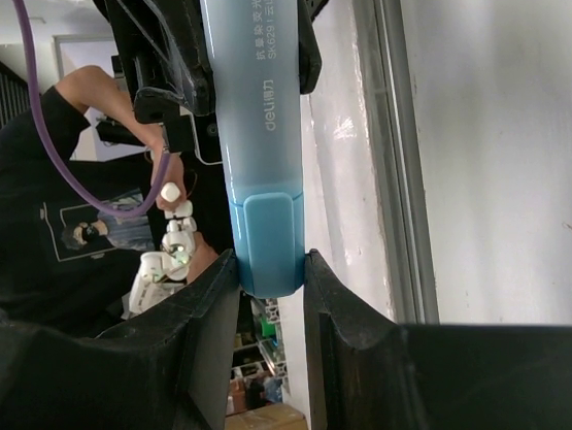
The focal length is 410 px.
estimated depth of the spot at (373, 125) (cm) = 34.0
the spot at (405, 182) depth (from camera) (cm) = 30.9
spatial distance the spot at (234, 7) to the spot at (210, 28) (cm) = 0.8
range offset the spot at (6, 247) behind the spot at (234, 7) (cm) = 80.7
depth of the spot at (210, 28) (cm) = 10.0
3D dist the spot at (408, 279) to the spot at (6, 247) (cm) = 92.7
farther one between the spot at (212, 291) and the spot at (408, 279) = spot at (408, 279)
